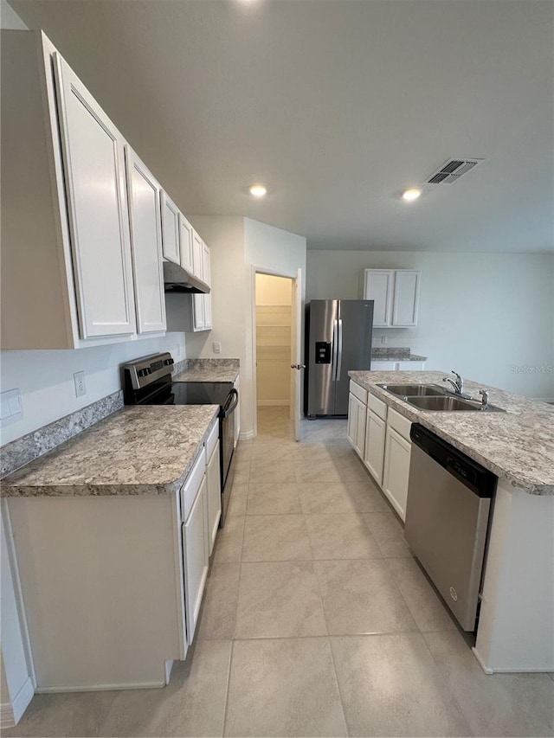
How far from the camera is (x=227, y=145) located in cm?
192

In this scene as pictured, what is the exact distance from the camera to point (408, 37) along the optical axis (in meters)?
1.20

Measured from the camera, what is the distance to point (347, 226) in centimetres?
362

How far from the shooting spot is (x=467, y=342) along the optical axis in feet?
17.3

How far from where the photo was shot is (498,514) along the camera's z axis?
3.73ft

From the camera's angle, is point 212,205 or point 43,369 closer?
point 43,369

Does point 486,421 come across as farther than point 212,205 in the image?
No

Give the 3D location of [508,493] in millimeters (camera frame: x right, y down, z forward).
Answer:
(887, 478, 1091)

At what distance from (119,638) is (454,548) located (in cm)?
147

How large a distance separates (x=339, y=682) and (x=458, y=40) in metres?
2.72

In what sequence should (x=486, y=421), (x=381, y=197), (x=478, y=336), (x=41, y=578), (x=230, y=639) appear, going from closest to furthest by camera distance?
(x=41, y=578) → (x=230, y=639) → (x=486, y=421) → (x=381, y=197) → (x=478, y=336)

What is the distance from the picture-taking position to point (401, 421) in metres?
1.94

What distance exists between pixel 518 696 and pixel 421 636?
1.14 feet

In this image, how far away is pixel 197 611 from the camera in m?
1.31

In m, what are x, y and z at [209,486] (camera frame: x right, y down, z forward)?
(-0.38, 0.66, 1.59)

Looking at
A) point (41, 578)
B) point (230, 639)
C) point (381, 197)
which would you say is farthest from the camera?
point (381, 197)

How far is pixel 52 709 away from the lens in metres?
1.07

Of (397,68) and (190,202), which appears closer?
(397,68)

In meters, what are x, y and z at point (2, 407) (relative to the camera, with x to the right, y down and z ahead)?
(-0.98, 0.14, 1.01)

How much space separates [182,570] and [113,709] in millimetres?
577

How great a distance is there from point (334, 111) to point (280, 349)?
3.57 metres

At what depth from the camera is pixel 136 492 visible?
959 millimetres

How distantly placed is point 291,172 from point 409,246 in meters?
3.13
